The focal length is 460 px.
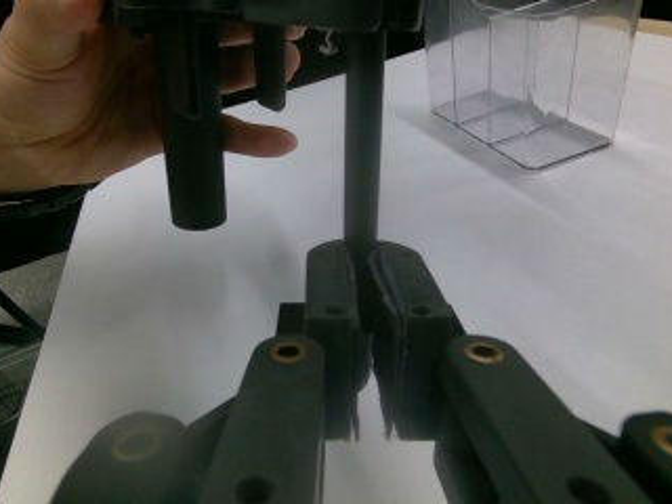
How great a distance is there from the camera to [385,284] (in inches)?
3.25

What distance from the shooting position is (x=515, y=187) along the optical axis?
0.849 ft

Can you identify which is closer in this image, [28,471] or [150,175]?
[28,471]

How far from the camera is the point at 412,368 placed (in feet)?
0.243

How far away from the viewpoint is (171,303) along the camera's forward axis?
24.1 cm

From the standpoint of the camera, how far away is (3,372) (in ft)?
4.161

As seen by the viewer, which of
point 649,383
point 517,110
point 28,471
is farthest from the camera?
point 517,110

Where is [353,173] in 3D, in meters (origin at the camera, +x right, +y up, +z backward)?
(0.003, 0.014, -0.081)

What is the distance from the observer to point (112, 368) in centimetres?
21.1

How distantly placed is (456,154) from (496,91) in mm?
48

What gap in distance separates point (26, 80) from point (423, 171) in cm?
21.7

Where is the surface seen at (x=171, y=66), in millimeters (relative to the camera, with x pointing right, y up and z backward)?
(-52, 59, -143)

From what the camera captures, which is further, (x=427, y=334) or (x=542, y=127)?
(x=542, y=127)

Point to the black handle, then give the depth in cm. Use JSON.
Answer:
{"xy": [362, 135], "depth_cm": 7.9}

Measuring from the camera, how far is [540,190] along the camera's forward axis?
253 millimetres

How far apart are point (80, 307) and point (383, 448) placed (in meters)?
0.190

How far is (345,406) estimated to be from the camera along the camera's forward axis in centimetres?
7.6

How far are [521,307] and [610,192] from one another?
97 mm
